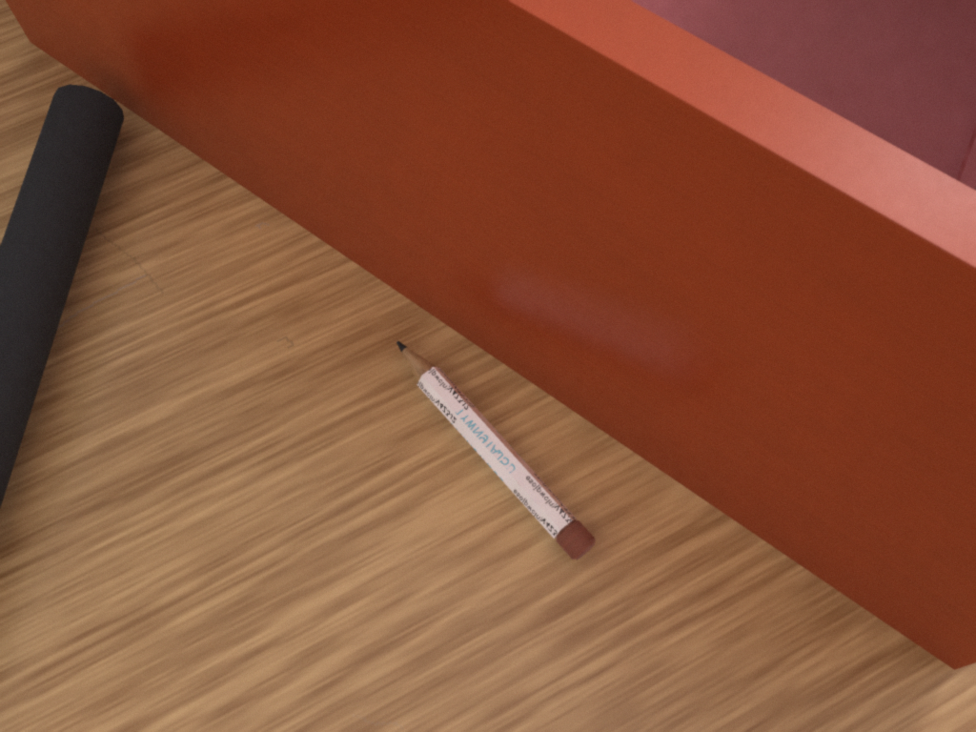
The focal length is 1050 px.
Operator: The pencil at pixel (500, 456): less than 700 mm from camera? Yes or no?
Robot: yes
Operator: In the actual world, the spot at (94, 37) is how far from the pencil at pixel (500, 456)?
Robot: Roughly 201 mm in a straight line.
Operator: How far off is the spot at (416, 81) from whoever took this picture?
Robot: The spot at (416, 81) sits about 245 mm away.
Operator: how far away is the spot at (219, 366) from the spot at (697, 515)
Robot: Around 166 mm, point to point.
